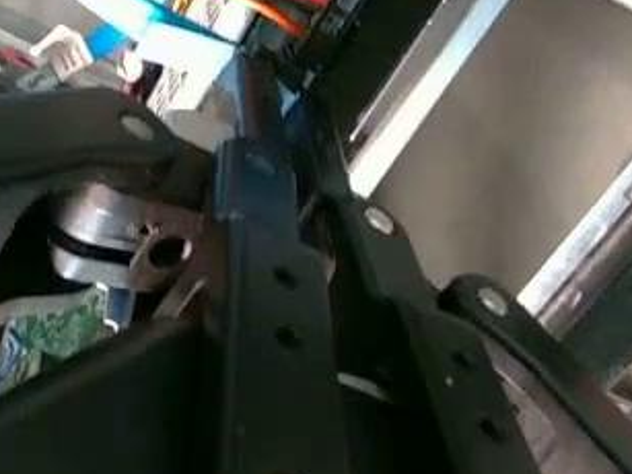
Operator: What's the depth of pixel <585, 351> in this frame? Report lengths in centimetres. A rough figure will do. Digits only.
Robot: 17
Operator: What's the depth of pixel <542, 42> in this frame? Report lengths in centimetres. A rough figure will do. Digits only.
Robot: 24
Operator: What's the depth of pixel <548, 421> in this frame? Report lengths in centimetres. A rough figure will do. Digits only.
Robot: 11
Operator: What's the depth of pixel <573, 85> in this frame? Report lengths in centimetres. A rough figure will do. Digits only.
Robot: 22
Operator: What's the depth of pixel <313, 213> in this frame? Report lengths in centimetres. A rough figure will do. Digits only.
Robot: 13
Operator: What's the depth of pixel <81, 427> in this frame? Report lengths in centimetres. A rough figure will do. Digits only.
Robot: 7
